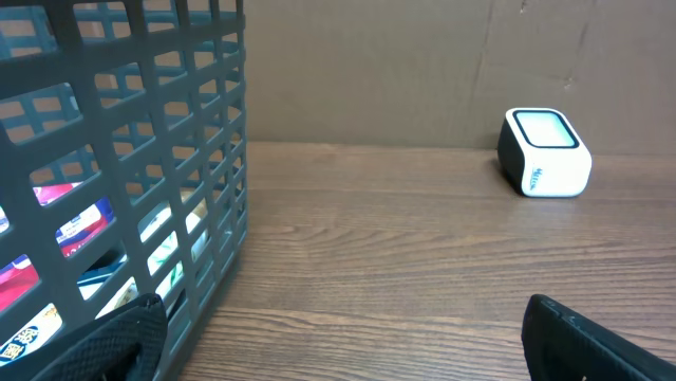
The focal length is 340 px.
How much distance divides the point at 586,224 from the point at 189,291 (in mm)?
448

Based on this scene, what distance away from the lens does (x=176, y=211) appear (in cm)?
19.3

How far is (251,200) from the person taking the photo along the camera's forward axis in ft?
1.52

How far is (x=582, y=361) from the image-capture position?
6.8 centimetres

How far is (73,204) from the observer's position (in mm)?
120

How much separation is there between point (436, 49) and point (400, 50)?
57 mm

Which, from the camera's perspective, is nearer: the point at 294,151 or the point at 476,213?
the point at 476,213

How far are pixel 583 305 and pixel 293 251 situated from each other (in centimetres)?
28.4

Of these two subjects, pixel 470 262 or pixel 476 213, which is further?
pixel 476 213

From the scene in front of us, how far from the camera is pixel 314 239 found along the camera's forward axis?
15.38 inches

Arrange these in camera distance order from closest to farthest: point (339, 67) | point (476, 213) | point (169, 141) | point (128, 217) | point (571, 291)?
1. point (128, 217)
2. point (169, 141)
3. point (571, 291)
4. point (476, 213)
5. point (339, 67)

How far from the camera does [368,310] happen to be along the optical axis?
0.30 meters

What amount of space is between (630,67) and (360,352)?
23.72 inches

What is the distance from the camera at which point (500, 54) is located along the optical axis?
54.0 centimetres

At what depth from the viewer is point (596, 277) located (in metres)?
0.34

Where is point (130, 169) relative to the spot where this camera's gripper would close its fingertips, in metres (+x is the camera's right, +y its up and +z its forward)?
(-0.089, 0.043, 0.051)

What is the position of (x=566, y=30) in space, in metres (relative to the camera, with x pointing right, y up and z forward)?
(0.345, 0.244, 0.514)

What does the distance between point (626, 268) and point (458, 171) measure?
0.24 metres

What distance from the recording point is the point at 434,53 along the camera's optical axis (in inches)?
21.65

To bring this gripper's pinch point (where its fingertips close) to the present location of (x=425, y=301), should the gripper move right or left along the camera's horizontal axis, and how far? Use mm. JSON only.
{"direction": "right", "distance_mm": 80}

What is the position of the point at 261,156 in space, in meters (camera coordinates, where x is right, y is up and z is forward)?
(-0.132, 0.060, 0.583)

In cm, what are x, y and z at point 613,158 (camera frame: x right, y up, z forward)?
(47.3, 5.7, 58.6)

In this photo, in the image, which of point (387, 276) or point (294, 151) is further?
point (294, 151)

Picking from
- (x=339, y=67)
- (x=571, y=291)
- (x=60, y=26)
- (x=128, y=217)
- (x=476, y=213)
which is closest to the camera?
(x=60, y=26)

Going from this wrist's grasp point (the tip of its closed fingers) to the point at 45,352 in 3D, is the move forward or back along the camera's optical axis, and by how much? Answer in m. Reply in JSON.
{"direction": "back", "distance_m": 0.033}

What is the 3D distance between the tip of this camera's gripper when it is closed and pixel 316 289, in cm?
24.0

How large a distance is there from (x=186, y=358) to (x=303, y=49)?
1.571ft
